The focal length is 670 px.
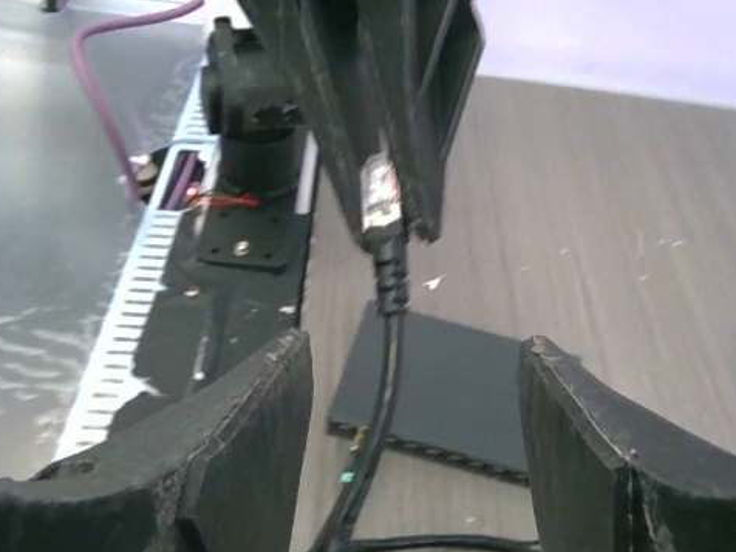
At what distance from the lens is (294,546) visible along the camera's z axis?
0.389 metres

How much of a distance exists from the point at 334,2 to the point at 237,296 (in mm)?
337

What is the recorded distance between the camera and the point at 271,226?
0.545 meters

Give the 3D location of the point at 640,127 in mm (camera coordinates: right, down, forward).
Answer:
(300, -163, 709)

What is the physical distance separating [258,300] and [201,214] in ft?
0.328

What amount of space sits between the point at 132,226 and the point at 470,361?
285 millimetres

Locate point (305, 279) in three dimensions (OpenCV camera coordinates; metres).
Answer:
(-0.047, 0.002, 0.526)

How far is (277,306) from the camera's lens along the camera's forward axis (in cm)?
50.1

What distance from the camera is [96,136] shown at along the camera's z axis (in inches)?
23.89

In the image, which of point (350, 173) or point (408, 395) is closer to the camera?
point (350, 173)

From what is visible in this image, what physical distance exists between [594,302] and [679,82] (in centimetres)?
45.2

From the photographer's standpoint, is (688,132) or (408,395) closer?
(408,395)

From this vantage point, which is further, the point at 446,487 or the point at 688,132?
the point at 688,132

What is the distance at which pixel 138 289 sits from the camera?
0.498 m

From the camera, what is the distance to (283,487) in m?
0.120

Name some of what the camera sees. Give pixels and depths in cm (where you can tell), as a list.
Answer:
- plug (379,195): 18.7 cm
- cable (393,334)

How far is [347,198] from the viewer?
18.9 cm

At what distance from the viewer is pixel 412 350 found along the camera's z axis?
456 millimetres
